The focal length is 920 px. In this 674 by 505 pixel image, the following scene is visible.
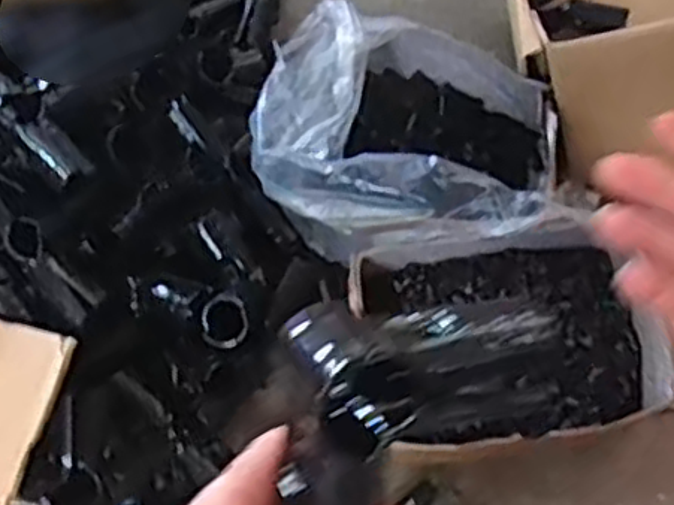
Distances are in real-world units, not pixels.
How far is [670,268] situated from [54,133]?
1.417 ft

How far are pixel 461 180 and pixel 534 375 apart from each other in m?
0.15

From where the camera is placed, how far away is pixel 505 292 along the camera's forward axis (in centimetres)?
67.4

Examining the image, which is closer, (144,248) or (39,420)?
(39,420)

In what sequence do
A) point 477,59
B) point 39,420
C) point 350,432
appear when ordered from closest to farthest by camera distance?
point 39,420
point 350,432
point 477,59

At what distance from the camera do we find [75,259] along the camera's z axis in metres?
0.66

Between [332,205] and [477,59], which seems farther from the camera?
[477,59]

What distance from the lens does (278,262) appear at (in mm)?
702

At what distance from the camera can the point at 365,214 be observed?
64.5cm

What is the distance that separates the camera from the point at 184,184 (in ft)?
2.25

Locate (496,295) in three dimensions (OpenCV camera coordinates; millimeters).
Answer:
(118, 31, 673)

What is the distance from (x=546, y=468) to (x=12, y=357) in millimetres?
381

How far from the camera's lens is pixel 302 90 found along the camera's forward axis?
69.5cm

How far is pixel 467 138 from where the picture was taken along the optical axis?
75.2 centimetres

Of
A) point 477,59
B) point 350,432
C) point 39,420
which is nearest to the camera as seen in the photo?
point 39,420

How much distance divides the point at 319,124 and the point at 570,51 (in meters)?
0.20

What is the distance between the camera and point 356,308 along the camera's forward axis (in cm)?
64.4

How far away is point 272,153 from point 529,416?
0.26 meters

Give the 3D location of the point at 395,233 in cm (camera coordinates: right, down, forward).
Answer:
(4.2, -1.4, 65.0)

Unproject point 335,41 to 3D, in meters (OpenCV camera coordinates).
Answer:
(-0.001, -0.159, 0.688)

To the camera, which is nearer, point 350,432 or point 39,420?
point 39,420

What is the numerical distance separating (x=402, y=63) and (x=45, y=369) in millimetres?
369

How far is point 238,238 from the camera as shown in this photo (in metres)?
0.67
